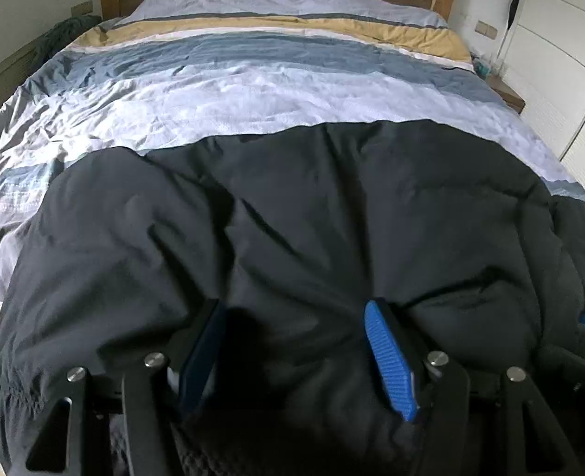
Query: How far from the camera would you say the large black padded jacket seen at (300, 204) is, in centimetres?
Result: Approximately 13.8 cm
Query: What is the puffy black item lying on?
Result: It is lying on a bed with striped bedding.
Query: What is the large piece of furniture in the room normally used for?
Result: It is normally used for sleeping or resting on.
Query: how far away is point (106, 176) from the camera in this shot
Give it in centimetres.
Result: Approximately 14.9 cm
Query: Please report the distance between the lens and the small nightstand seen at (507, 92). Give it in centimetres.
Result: Approximately 107.7 cm
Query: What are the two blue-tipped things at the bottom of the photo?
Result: The gripper's fingers
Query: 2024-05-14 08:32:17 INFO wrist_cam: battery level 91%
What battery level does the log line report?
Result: 91%
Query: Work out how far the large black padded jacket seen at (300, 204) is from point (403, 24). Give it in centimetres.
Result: Approximately 119.1 cm
